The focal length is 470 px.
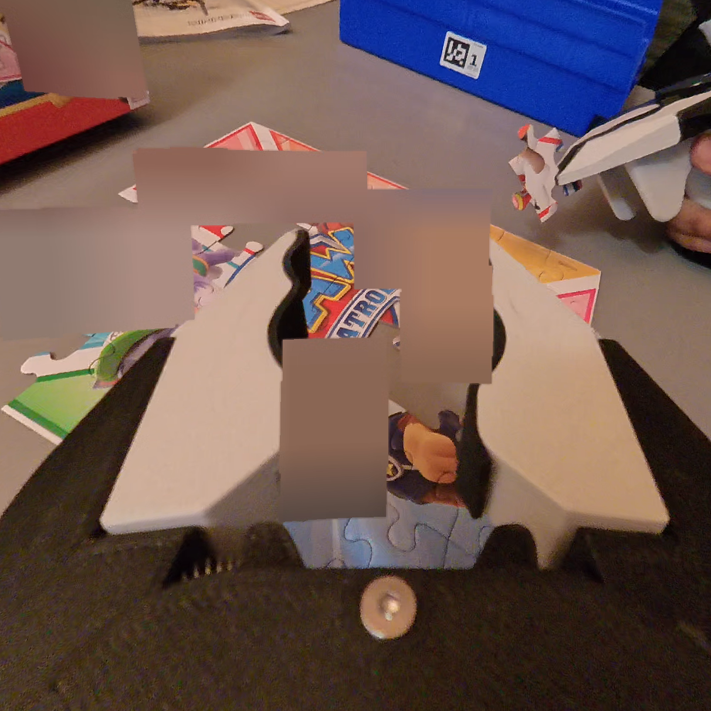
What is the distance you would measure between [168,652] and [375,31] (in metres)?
0.501

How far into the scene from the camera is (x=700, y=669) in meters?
0.048

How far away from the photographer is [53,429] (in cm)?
18.7

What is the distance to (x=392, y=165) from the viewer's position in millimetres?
320

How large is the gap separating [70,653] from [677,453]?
81 millimetres

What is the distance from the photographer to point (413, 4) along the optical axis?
1.231 feet

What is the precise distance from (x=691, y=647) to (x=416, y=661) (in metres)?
0.028

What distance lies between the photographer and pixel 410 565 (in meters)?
0.173

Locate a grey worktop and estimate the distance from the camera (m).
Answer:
[382, 100], 0.381 m

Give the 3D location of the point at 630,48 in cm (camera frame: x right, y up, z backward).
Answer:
(21.5, 23.9, -31.3)

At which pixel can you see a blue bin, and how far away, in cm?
(492, 8), 34.4 cm

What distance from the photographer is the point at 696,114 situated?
20.6cm

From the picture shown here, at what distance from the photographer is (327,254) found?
10.13 inches

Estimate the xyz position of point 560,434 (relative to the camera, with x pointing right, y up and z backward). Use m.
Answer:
(0.033, -0.011, -0.074)

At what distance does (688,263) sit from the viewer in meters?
0.295
